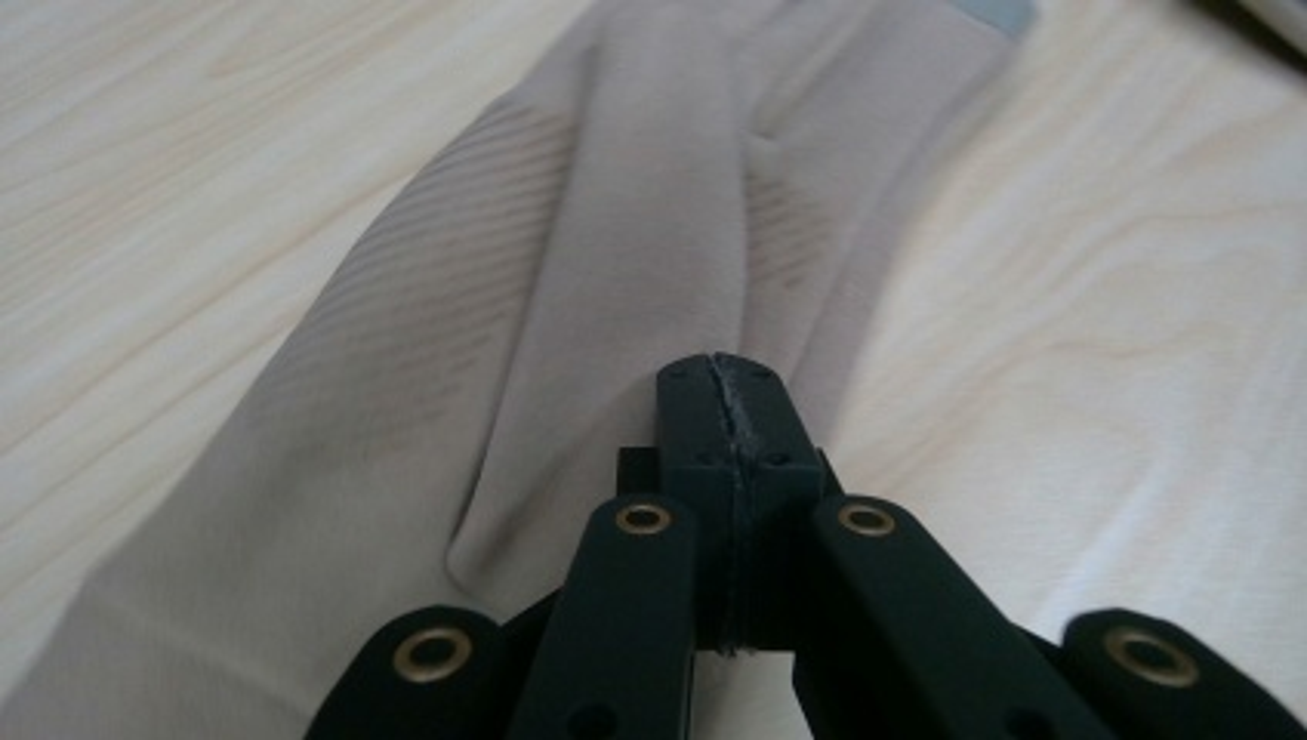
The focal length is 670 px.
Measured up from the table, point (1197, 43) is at 0.000 meters.
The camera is 0.113 meters above the table.
